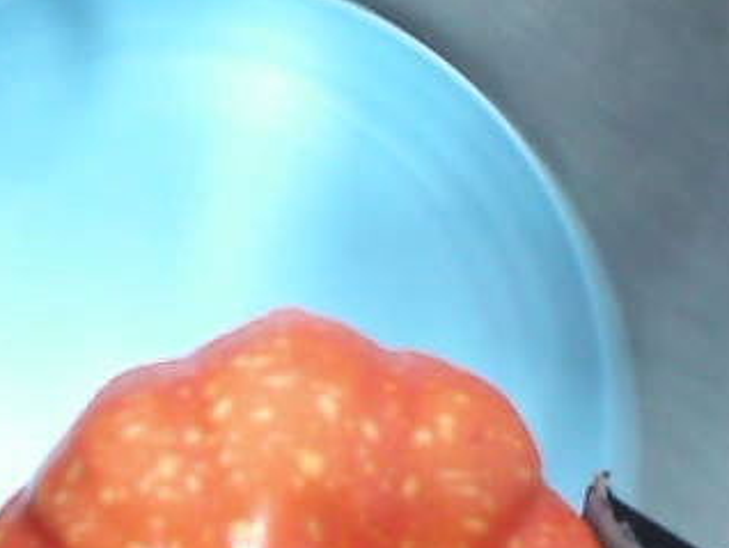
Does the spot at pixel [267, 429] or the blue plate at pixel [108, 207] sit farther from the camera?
the blue plate at pixel [108, 207]
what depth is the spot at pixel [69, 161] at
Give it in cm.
24.8 cm
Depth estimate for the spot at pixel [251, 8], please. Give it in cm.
23.5 cm
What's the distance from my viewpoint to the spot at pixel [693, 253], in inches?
10.5 in
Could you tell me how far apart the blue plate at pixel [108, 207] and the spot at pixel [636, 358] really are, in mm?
136 mm
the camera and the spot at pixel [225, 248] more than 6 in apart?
yes
